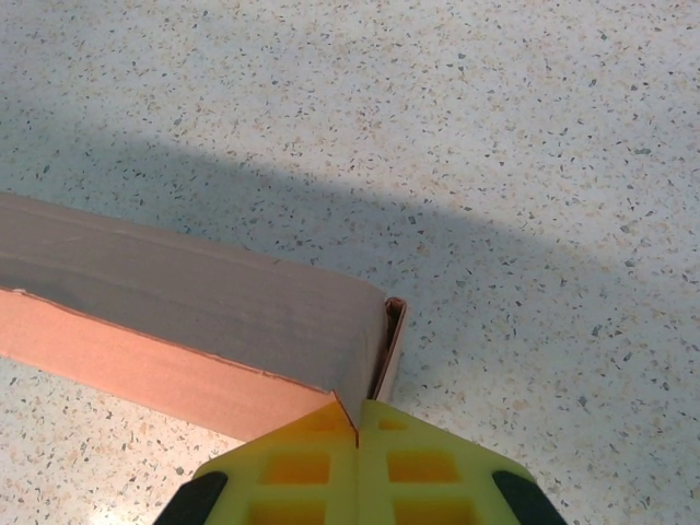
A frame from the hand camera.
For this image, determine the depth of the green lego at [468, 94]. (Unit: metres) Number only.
not visible
From this vantage point, how far off is the box at [187, 296] (metres)? Number only.
0.102
